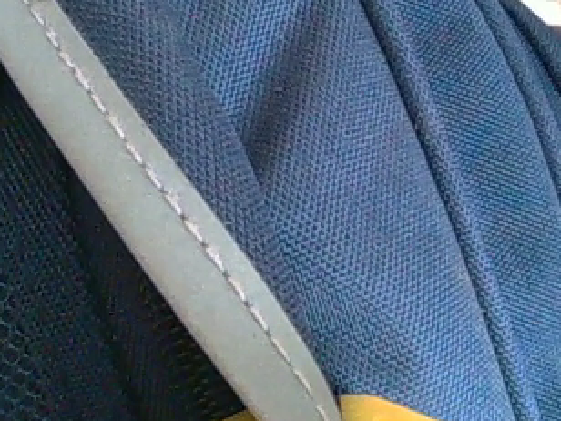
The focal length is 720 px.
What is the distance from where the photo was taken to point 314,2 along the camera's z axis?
0.359 feet

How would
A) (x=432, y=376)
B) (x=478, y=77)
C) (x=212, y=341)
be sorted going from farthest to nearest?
1. (x=478, y=77)
2. (x=432, y=376)
3. (x=212, y=341)

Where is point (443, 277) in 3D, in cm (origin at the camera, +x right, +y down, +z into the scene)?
(2.4, 1.0, 10.6)

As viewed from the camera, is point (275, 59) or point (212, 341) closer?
point (212, 341)

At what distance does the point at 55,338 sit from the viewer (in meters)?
0.102

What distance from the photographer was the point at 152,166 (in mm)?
81

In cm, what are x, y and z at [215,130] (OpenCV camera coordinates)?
(-0.8, -1.0, 9.0)

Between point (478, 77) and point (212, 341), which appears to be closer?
point (212, 341)

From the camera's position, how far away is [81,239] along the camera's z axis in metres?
0.099

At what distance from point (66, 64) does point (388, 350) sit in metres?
0.055

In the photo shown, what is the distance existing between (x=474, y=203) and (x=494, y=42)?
0.030 metres

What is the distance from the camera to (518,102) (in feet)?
0.404

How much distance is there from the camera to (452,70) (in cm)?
12.0

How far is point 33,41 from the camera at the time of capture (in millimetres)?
86

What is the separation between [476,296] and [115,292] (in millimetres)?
54

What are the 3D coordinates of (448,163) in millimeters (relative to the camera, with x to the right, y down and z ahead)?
(27, -8, 114)

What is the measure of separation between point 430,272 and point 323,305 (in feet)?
0.065

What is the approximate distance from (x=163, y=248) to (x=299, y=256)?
2.1 centimetres

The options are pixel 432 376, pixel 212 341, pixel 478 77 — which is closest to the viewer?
pixel 212 341

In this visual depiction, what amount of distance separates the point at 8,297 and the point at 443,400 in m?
0.062

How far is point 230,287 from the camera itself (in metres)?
0.078

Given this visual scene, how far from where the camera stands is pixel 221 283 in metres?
0.078
